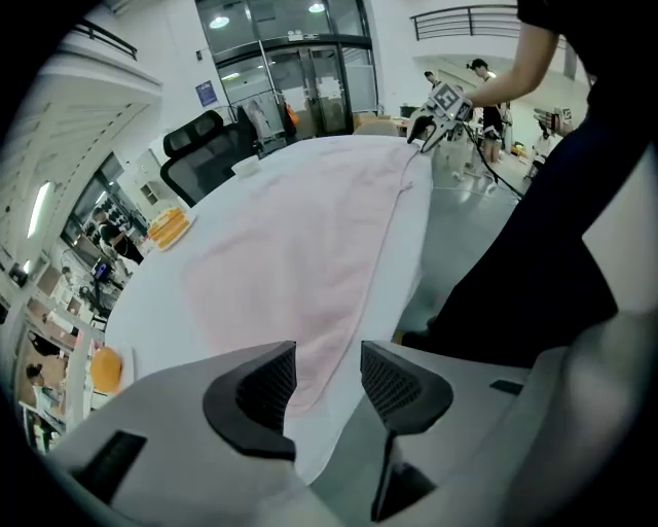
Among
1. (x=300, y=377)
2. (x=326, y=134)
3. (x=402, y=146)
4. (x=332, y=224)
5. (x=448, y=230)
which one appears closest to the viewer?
(x=300, y=377)

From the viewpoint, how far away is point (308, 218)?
0.23 m

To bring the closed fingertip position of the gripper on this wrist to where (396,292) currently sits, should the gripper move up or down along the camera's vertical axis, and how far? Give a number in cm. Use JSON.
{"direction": "up", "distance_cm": 2.6}

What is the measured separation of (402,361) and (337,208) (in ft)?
0.69

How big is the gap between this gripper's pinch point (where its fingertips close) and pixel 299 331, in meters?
0.04

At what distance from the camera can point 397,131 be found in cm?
57.8

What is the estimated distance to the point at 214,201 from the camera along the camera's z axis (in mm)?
389

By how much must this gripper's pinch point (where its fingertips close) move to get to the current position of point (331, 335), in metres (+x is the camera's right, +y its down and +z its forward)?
(-0.005, 0.008, 0.015)

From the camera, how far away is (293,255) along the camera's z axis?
18.7 centimetres

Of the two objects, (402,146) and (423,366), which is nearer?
(423,366)

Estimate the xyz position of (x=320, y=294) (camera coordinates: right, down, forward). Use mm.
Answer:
(-8, 31, 149)

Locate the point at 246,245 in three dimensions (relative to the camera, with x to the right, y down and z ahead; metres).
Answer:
(-0.124, -0.028, 0.218)

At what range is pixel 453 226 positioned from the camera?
1.12m

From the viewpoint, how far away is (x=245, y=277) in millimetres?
180

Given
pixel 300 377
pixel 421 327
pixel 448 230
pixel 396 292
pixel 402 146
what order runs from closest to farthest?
1. pixel 300 377
2. pixel 396 292
3. pixel 402 146
4. pixel 421 327
5. pixel 448 230

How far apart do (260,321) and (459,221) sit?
168.6cm

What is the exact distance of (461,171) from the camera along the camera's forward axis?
1728mm

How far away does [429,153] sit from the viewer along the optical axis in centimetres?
34.2

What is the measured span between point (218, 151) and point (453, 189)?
7.574 feet

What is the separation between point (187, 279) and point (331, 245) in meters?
0.24

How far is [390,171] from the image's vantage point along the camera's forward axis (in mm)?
283

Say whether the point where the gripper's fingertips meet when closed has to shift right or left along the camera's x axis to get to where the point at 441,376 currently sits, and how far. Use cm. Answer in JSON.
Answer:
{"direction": "right", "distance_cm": 4.4}

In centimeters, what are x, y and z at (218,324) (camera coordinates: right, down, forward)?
(-12.5, 6.9, 14.7)

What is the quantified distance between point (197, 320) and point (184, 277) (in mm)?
109

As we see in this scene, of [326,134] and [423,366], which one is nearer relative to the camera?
[423,366]

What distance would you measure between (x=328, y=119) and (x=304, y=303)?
14.681ft

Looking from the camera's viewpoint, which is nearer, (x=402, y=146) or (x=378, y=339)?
(x=378, y=339)
